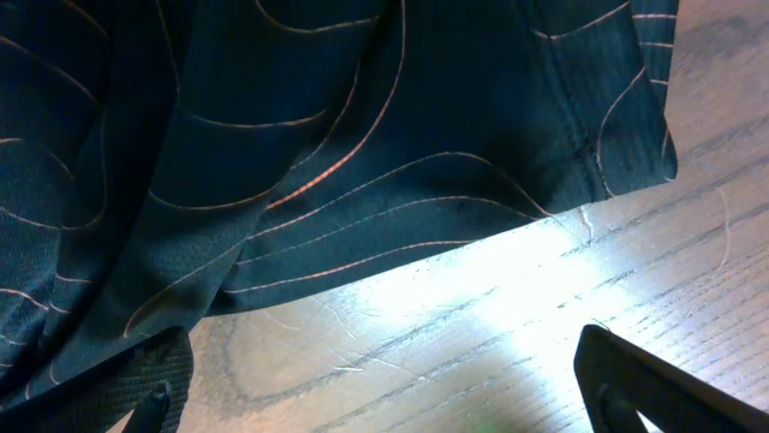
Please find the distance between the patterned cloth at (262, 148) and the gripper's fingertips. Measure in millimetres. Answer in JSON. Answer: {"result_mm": 56}
